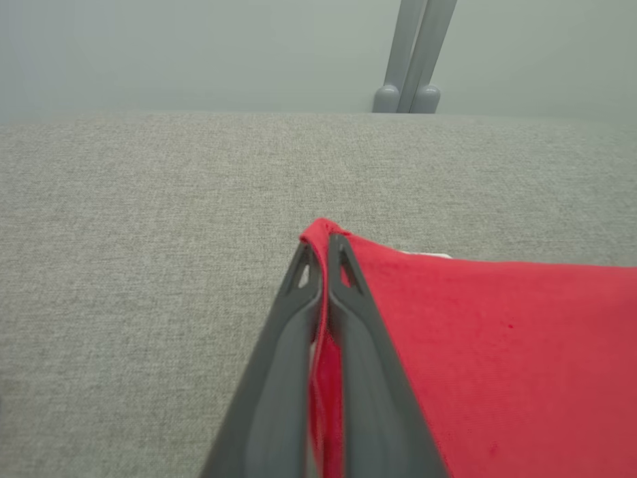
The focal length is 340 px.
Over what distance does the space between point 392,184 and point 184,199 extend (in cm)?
11.4

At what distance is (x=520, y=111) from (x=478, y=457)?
623mm

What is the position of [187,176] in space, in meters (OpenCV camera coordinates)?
(-0.075, -0.036, 0.186)

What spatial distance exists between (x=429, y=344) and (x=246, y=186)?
0.12 metres

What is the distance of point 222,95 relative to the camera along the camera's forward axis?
1.651 feet

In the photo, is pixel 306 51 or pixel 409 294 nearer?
pixel 409 294

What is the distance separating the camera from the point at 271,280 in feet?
0.48

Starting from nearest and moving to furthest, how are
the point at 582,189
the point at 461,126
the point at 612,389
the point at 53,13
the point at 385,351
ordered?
the point at 385,351 < the point at 612,389 < the point at 582,189 < the point at 461,126 < the point at 53,13

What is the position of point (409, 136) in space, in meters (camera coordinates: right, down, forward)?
(0.063, -0.071, 0.228)

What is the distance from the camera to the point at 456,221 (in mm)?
173

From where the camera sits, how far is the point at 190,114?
237 mm

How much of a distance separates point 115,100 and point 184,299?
0.50m

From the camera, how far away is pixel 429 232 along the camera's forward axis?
0.17m

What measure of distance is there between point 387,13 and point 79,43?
0.42m

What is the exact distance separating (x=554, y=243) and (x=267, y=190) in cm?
15.0

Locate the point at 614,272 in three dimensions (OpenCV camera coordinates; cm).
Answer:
(14.3, 1.6, 15.9)

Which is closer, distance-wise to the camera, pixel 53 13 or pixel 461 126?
pixel 461 126

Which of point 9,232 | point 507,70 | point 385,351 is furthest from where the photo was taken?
point 507,70

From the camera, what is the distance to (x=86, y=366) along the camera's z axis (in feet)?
0.39

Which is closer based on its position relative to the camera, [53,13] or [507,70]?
[53,13]

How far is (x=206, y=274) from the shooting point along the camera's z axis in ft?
0.48

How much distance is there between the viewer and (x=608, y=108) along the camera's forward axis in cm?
57.6

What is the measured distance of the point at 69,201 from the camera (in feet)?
0.56
